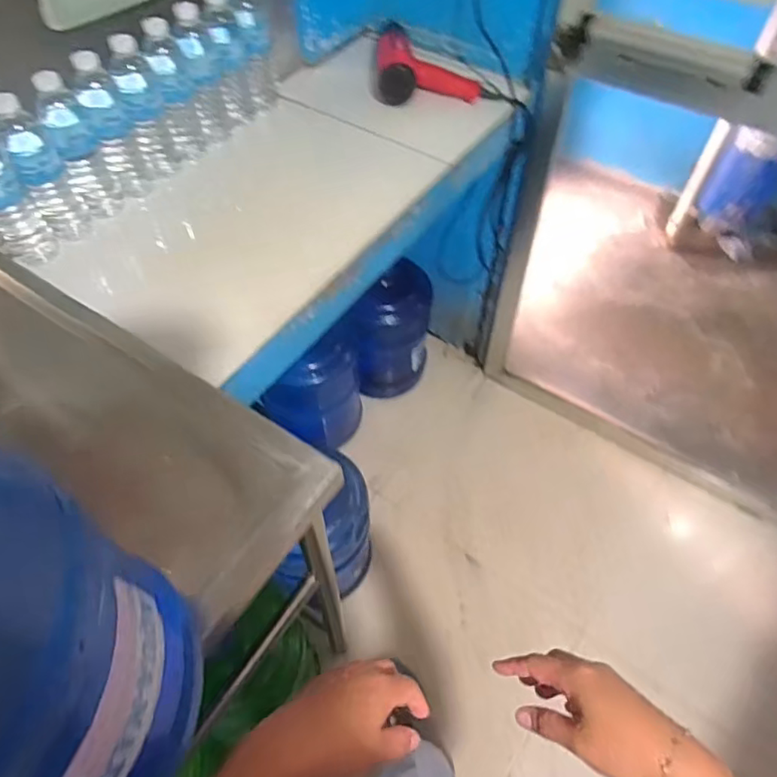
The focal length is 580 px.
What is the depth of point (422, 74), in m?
1.049
